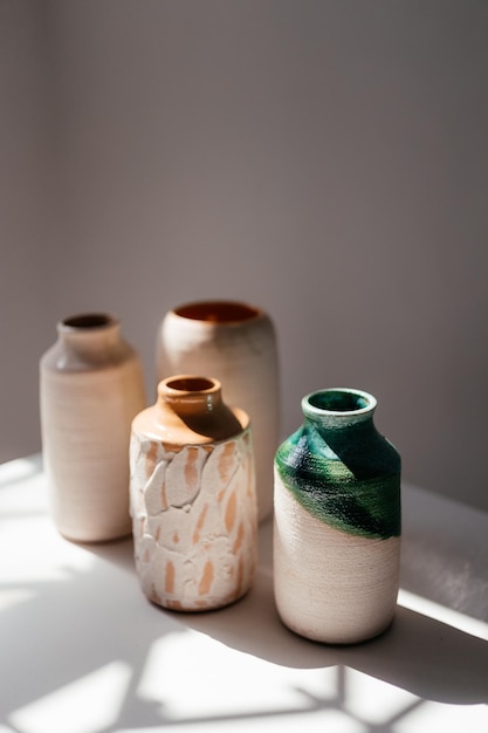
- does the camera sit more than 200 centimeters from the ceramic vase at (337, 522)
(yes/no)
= No
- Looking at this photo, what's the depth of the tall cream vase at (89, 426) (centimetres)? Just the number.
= 105.9
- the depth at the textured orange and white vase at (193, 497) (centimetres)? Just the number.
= 97.2
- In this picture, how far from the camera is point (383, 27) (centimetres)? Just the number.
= 116.0
